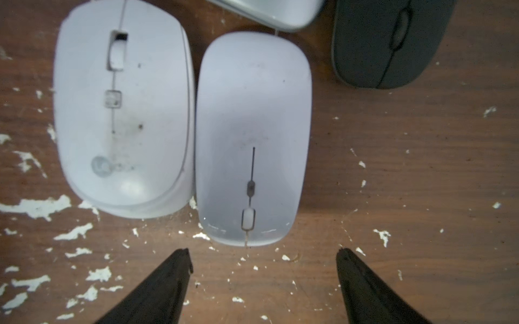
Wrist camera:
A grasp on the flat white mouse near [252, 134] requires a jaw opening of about 5.7 cm.
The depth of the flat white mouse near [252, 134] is 9.1 cm.
